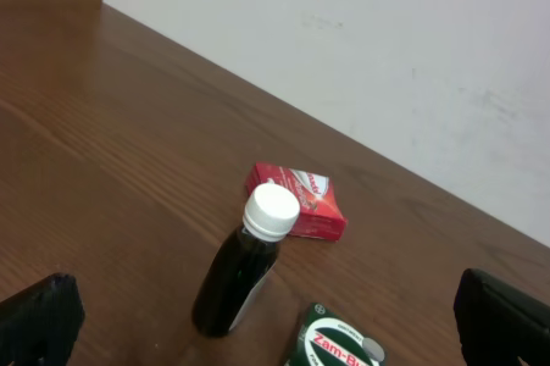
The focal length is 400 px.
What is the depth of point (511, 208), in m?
0.578
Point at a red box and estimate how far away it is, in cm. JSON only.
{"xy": [322, 222], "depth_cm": 37.6}
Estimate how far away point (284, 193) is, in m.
0.235
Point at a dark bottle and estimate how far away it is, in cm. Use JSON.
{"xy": [246, 255], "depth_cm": 22.8}
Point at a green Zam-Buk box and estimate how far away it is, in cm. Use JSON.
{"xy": [333, 348], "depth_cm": 26.3}
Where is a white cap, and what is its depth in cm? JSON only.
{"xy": [271, 214], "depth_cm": 21.6}
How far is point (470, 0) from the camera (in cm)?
50.5
